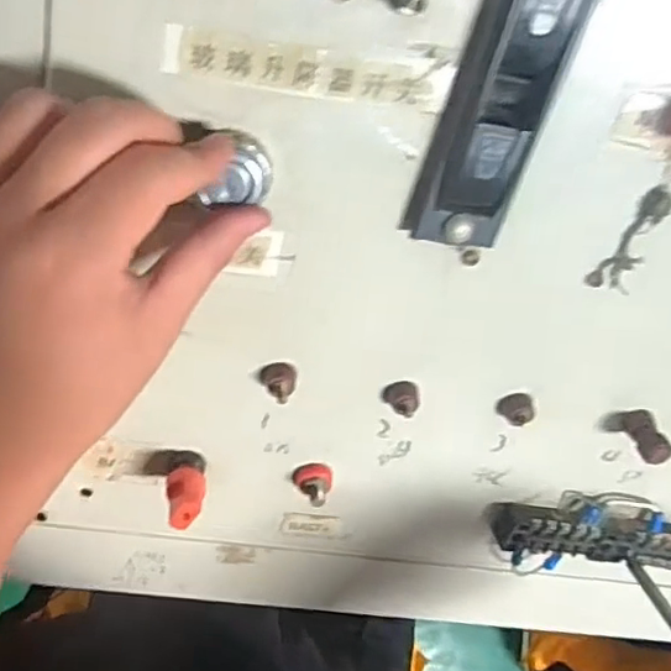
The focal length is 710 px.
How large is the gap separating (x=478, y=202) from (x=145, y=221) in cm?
13.3

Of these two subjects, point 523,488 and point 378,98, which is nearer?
point 378,98

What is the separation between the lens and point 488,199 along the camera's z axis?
0.935ft

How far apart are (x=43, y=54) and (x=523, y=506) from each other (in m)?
0.32

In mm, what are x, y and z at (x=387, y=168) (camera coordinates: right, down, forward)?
(18, -63, 280)

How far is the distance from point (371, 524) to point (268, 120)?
0.23 meters

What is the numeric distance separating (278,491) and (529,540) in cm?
14.1

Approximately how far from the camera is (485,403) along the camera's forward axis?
1.173 ft

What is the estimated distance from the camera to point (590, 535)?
40.4cm

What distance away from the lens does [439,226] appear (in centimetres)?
28.7

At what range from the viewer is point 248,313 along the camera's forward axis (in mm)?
306

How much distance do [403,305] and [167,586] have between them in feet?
0.72

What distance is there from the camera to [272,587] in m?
0.41

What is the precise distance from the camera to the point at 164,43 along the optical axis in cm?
24.0

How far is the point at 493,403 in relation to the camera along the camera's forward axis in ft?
1.17

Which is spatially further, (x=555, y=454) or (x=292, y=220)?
(x=555, y=454)

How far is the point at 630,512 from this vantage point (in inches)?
16.44

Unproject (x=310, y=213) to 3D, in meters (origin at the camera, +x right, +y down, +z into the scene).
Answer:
(-0.011, -0.048, 0.285)

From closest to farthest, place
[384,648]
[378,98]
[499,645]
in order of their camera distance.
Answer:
[378,98] < [384,648] < [499,645]

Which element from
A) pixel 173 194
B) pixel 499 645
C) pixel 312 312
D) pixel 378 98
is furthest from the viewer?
pixel 499 645

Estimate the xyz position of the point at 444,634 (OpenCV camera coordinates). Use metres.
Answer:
(0.214, 0.609, 1.462)

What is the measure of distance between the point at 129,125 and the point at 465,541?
0.30 meters

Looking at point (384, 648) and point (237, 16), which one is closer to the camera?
point (237, 16)
